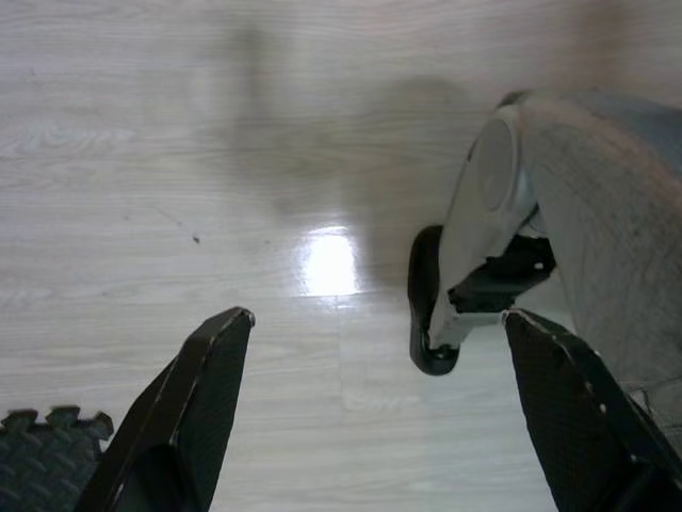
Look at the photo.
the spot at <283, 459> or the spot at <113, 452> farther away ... spot at <283, 459>
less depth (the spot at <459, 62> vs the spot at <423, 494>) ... spot at <459, 62>
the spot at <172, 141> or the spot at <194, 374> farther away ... spot at <172, 141>
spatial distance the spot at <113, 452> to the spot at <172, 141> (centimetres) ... 49.4
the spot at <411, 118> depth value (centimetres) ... 51.2
